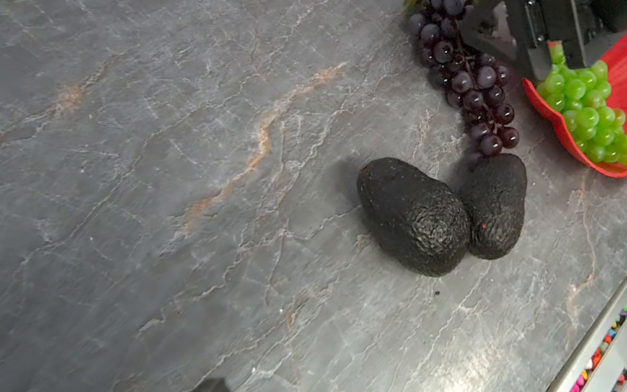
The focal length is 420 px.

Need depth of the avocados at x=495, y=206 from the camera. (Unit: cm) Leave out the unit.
28.3
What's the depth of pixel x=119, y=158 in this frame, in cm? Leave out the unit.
29.9
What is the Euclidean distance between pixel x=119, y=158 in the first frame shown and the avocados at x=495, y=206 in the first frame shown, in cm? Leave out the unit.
24.7
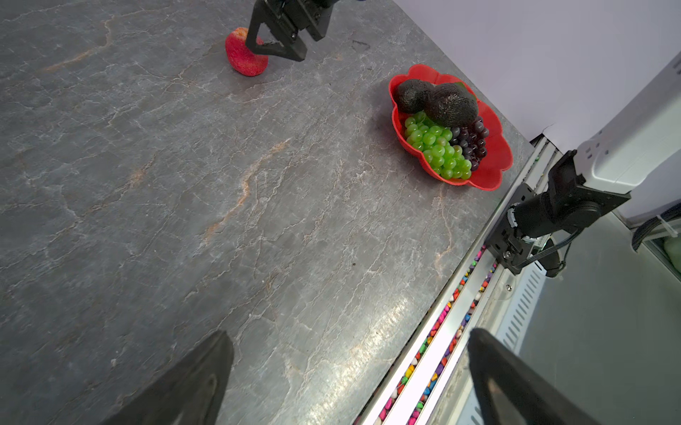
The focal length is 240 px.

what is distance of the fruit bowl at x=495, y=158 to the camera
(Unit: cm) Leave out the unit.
43.5
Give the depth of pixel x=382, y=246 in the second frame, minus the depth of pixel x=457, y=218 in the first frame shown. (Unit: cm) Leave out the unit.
6.2
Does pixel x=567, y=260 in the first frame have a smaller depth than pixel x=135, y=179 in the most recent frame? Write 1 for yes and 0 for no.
0
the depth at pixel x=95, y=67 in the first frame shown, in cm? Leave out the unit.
31.5
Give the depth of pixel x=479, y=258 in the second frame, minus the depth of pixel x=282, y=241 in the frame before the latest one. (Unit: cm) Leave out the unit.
8.8
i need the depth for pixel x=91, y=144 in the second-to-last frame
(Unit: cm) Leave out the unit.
29.8
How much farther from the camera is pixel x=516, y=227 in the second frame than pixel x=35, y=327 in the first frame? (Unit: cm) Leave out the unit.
15.4
